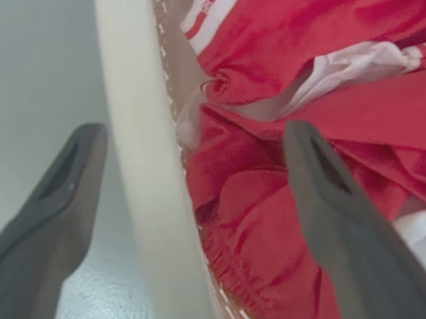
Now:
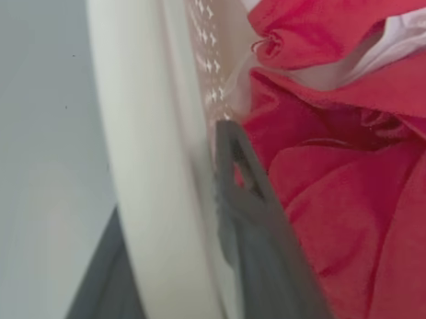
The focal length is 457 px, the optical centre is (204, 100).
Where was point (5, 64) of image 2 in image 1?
[16, 117]
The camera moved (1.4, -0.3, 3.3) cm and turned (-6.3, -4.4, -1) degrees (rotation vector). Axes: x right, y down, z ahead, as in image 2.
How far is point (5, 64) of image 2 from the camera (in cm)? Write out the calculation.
Match in image 1: (16, 117)
Lens distortion: small
Without the rotation = (16, 117) rotated by (6.3, 4.4, 1) degrees = (56, 64)
Shift in x = 56 - 5 = 51 px
Pixels from centre = 56 - 204 = -148 px
Depth = (focal length * move right - pixels from centre * move ahead) / shift = (457 * 1.4 - (-148) * 3.3) / 51 = (639.8 - (-488.4)) / 51 = 1128.2 / 51 = 22.1 cm
